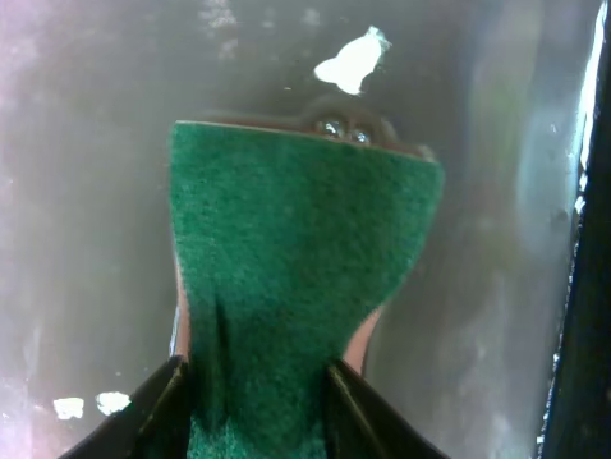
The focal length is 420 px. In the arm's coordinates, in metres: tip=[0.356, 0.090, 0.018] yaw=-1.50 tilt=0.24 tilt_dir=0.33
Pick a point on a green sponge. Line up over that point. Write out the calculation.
Green sponge: at (302, 209)
Where the gripper would land: (253, 379)
Error right in the picture ≈ 0.011 m
Error up in the picture ≈ 0.039 m
Picture right, in the arm's axes = (cos(yaw), sin(yaw)) = (cos(-1.50), sin(-1.50)) = (0.071, -0.997)
Picture up, in the arm's axes = (-sin(yaw), cos(yaw)) = (0.997, 0.071)
Move = error right × picture right + error up × picture up = 0.011 × (0.071, -0.997) + 0.039 × (0.997, 0.071) = (0.040, -0.008) m
New position = tip + move = (0.356, 0.090) + (0.040, -0.008) = (0.396, 0.082) m
Length of the move = √(0.040² + (-0.008)²) = 0.041 m
Already lined up (within 0.02 m)? 0.041 ≥ 0.02, so no
